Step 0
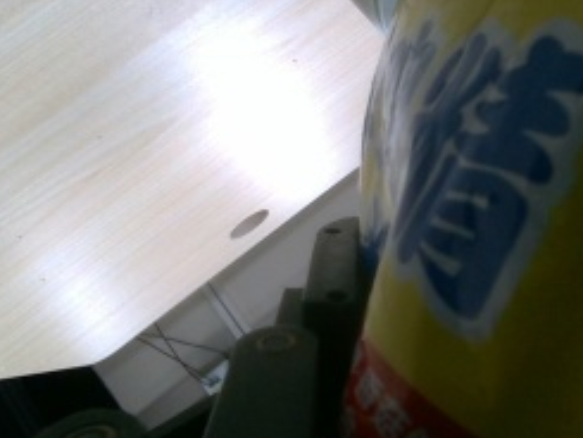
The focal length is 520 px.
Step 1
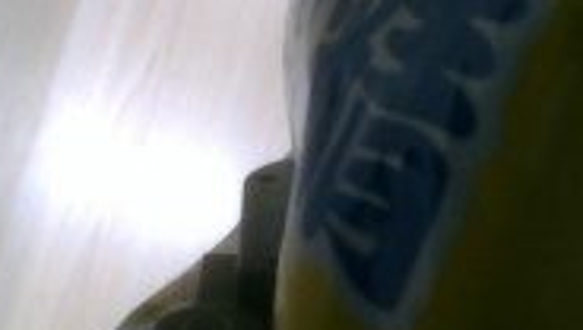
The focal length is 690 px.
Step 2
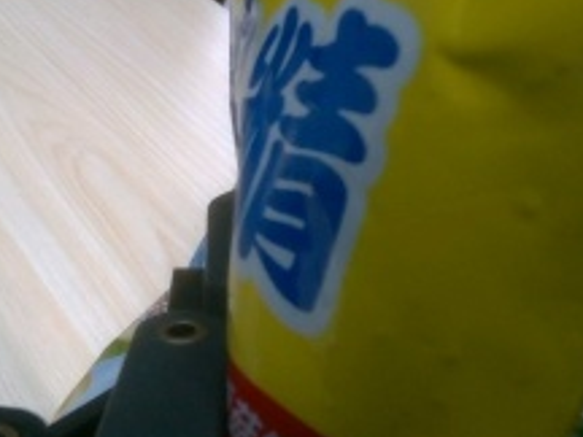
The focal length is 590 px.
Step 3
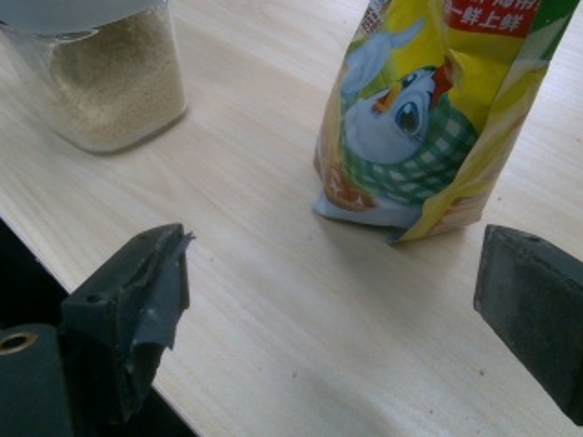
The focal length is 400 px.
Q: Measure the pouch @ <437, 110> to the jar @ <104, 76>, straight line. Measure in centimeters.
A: 15.5 cm
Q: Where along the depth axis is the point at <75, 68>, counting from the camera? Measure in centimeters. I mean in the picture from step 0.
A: 24.9 cm
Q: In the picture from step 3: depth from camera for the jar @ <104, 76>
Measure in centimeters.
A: 18.8 cm
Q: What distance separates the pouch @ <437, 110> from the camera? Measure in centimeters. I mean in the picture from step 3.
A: 11.0 cm
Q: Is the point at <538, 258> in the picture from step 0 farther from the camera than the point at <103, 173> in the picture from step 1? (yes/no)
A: No
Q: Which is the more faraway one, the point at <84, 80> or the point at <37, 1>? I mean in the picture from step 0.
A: The point at <84, 80>
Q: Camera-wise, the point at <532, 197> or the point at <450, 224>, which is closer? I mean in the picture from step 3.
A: The point at <450, 224>
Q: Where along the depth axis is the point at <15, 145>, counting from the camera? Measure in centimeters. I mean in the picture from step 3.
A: 22.6 cm
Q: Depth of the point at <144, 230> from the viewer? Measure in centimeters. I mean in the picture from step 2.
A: 28.0 cm
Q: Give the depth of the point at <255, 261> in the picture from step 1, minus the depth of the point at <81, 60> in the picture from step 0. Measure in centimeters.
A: -15.0 cm
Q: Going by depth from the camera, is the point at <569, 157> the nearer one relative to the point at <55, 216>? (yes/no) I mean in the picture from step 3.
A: No
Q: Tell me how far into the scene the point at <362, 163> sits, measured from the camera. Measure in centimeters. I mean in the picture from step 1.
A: 6.2 cm
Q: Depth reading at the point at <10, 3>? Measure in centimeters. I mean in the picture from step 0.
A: 20.6 cm
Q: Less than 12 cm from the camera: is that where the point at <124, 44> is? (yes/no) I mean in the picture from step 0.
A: No
